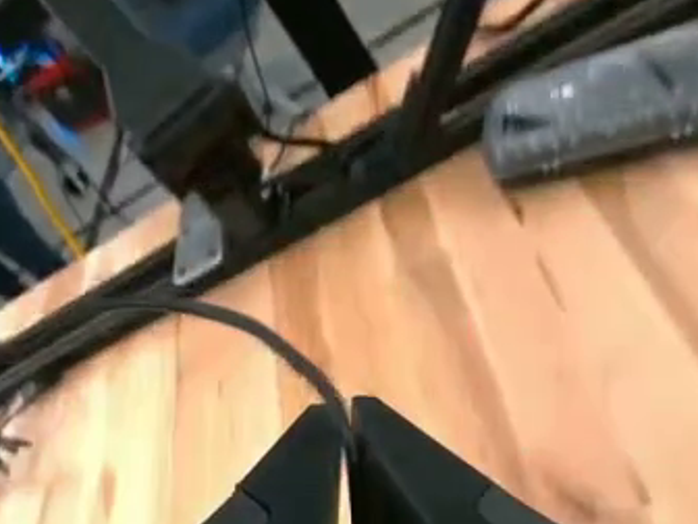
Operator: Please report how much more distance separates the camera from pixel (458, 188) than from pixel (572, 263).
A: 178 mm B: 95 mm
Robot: B
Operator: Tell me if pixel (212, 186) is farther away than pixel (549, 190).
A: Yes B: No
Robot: A
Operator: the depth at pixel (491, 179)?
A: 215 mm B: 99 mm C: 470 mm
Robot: C
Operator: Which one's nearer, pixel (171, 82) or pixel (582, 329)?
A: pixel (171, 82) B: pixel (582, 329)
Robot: B
